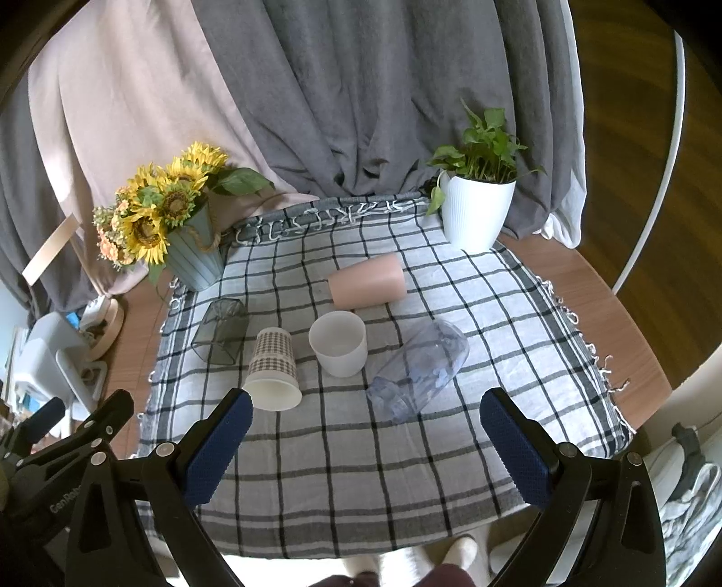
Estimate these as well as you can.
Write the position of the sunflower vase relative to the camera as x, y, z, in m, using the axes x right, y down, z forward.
(-0.316, -0.116, 0.431)
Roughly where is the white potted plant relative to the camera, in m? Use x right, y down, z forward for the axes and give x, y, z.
(0.198, -0.170, 0.440)
